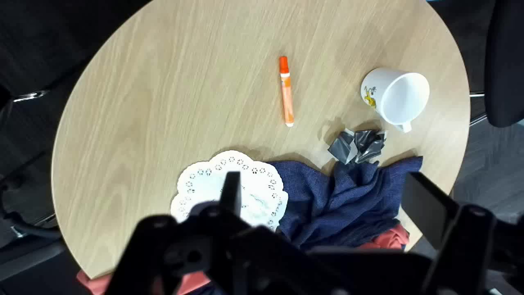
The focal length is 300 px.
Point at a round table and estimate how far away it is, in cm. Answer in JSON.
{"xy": [135, 106], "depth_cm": 49.9}
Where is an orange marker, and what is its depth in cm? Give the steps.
Pixel: (286, 96)
Edges: (283, 56), (289, 126)
Size in the image = sqrt((289 - 283)^2 + (126 - 56)^2) = 70 px
Physical size ≈ 12.9 cm
Depth = focal length * physical size / size in the image = 300 * 12.9 / 70 = 55.3 cm
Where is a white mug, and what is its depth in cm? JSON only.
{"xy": [378, 90], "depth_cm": 52.3}
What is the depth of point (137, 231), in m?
0.103
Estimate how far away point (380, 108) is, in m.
0.522
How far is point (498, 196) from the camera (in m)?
2.086
